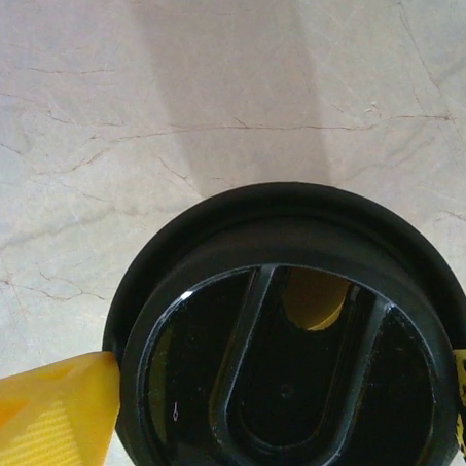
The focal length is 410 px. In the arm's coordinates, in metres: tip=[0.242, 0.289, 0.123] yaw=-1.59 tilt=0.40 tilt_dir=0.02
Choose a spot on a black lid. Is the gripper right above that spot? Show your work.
Black lid: pixel (285, 324)
Spot straight below the gripper: (281, 373)
Error right in the picture ≈ 0.001 m
Error up in the picture ≈ 0.012 m
Picture right, in the arm's axes = (cos(yaw), sin(yaw)) = (cos(-1.59), sin(-1.59)) = (-0.019, -1.000)
Picture up, in the arm's axes = (-sin(yaw), cos(yaw)) = (1.000, -0.019)
Move = error right × picture right + error up × picture up = 0.001 × (-0.019, -1.000) + 0.012 × (1.000, -0.019) = (0.012, -0.001) m
New position = tip + move = (0.242, 0.289) + (0.012, -0.001) = (0.254, 0.288) m
Distance to move = √(0.012² + (-0.001)²) = 0.012 m
Lined up (within 0.02 m)? 0.012 < 0.02, so yes
